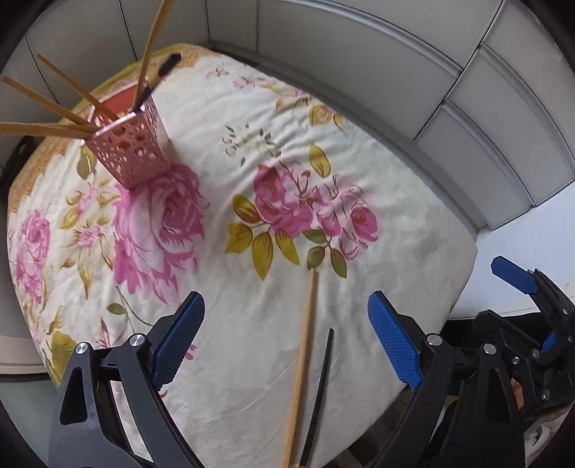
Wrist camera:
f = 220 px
Looking through the camera, point x=149, y=276 is about 19 centimeters away.
Looking through the camera, point x=350, y=324 is about 19 centimeters away.
Looking through the camera, point x=323, y=386 is about 17 centimeters away.
